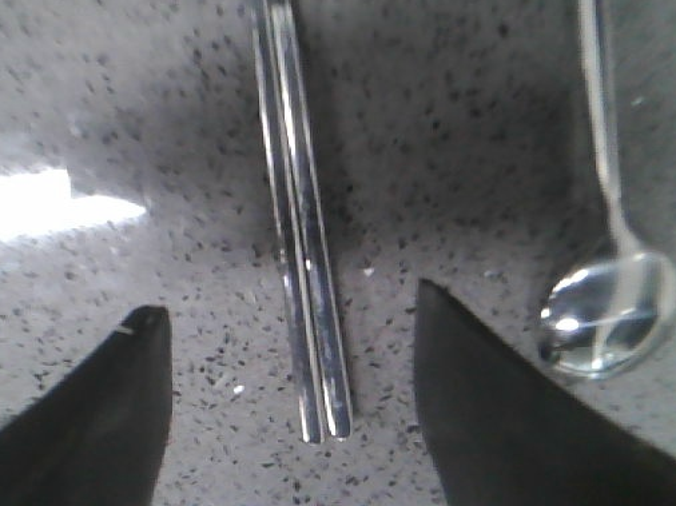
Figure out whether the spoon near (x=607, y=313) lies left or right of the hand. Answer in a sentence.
It's right for the spoon near (x=607, y=313).
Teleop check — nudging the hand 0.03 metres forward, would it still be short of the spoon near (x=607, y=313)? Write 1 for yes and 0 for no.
1
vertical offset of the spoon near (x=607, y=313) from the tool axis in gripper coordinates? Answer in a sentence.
Go 0.027 metres down.
